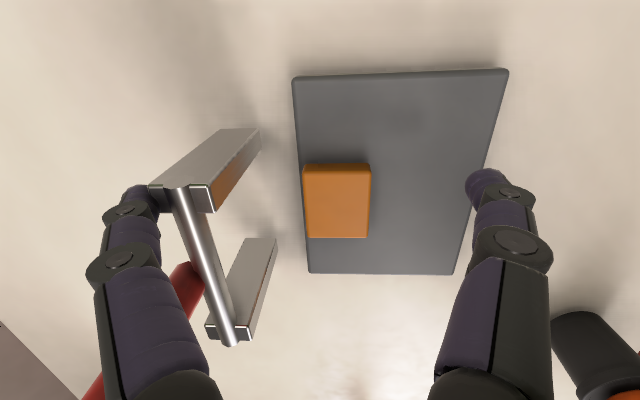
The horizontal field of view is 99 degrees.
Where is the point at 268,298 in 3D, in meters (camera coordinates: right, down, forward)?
(-0.060, 0.115, 0.319)

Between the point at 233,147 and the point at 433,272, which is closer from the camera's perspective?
the point at 233,147

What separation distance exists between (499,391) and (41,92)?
32.0 centimetres

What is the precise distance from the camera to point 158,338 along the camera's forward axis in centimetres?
6.1

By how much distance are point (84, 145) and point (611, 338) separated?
515 millimetres

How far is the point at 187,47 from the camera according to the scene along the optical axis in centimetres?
19.0

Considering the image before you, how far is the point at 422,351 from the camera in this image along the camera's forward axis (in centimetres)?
35.3

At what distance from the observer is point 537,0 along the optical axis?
6.52 inches

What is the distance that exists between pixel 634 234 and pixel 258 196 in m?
0.338

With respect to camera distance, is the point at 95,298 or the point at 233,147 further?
the point at 233,147

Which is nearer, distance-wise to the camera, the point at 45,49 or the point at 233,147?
the point at 233,147

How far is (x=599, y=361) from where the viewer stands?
9.95 inches

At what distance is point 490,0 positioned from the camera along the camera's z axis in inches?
6.58

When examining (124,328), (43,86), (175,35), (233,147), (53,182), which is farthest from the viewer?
(53,182)

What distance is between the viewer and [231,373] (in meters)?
0.410

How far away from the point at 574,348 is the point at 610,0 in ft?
0.981

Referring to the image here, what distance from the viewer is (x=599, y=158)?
21.2 cm

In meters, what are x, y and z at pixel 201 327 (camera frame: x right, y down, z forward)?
(-0.154, 0.166, 0.356)

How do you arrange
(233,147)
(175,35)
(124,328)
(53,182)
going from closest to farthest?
(124,328)
(233,147)
(175,35)
(53,182)

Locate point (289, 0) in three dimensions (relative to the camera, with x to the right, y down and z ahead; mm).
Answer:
(-19, -126, 173)

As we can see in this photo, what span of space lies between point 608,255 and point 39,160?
1.734ft

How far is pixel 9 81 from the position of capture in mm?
210

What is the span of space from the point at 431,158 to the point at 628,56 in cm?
13.5
